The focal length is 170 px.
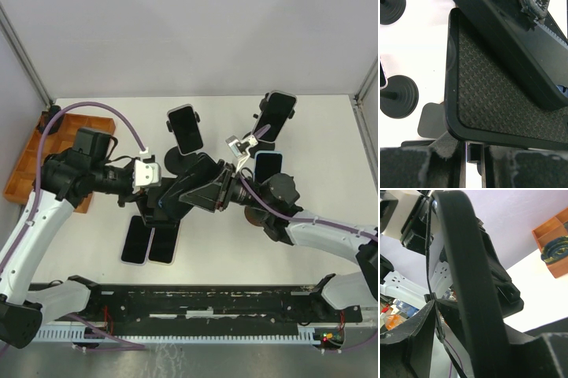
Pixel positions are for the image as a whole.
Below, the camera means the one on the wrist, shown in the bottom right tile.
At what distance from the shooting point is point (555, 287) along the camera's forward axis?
48.3cm

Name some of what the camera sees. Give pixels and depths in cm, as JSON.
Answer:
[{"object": "phone", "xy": [470, 280], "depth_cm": 5.6}]

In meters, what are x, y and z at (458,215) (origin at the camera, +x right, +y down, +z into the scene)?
(-0.006, -0.024, 0.060)

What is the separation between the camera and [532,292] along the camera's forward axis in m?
0.527

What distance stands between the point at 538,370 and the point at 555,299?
460mm

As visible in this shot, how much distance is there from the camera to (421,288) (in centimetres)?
46.1

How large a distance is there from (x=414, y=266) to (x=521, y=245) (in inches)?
18.55

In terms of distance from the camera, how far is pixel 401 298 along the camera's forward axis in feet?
1.433

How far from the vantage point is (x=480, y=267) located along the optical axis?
57 millimetres

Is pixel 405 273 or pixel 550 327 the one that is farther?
pixel 405 273

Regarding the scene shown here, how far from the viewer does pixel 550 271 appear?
489 mm

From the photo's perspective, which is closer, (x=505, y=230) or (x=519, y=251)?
(x=505, y=230)

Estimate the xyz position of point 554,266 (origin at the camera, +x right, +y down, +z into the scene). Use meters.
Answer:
(0.214, -0.047, 0.478)

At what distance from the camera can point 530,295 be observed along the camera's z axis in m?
0.522

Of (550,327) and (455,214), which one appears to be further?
(550,327)

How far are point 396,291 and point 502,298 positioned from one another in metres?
0.314

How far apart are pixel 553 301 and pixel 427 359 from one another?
42.8 cm

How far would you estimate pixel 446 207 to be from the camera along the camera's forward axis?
60mm
